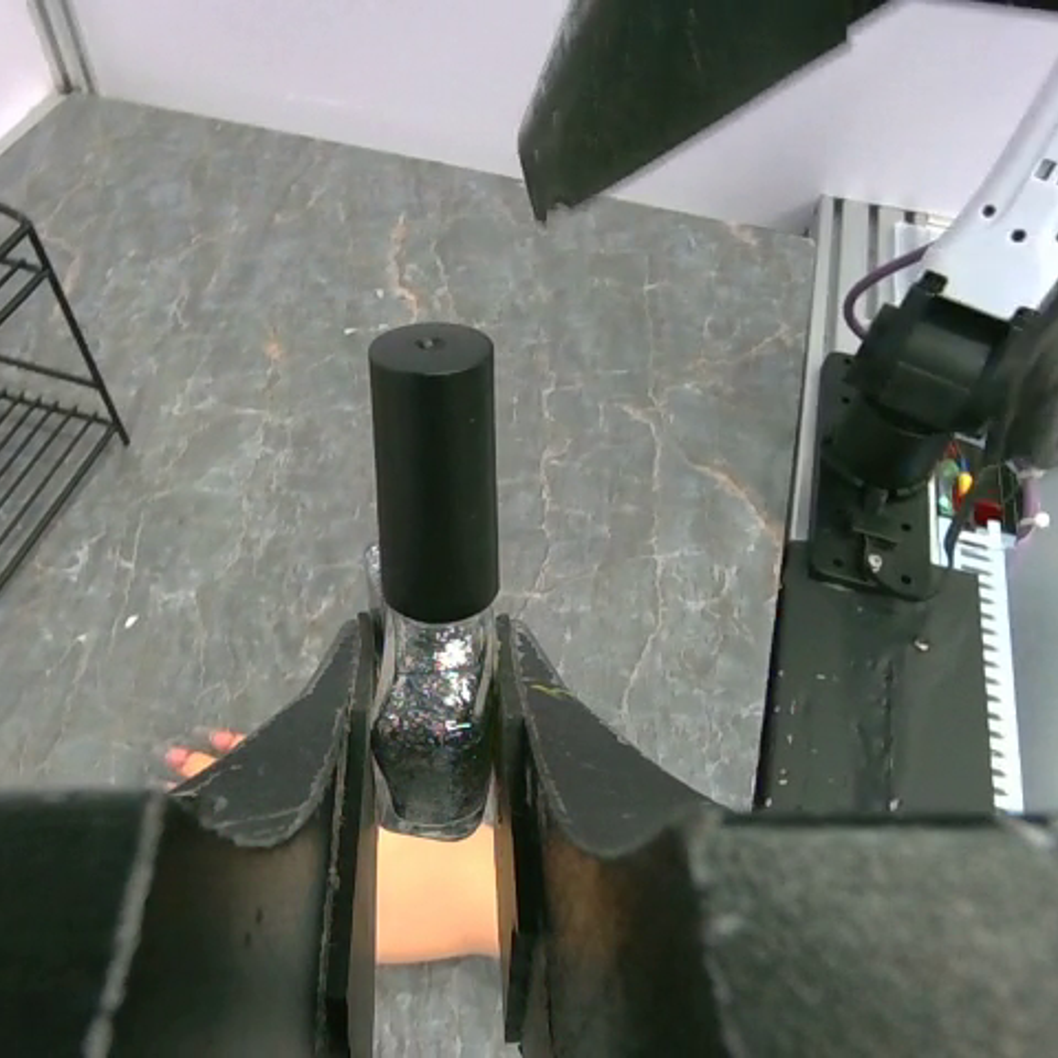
**Question:** Do you know how wide the black cap is? (Unit: metres)
**Answer:** 0.014 metres

**Question:** what length is the black cap
A) 0.037 metres B) 0.128 metres C) 0.069 metres
**Answer:** A

**Question:** Tell me the distance between the camera and the black cap.
A) 0.094 metres B) 0.047 metres C) 0.190 metres D) 0.383 metres
**Answer:** A

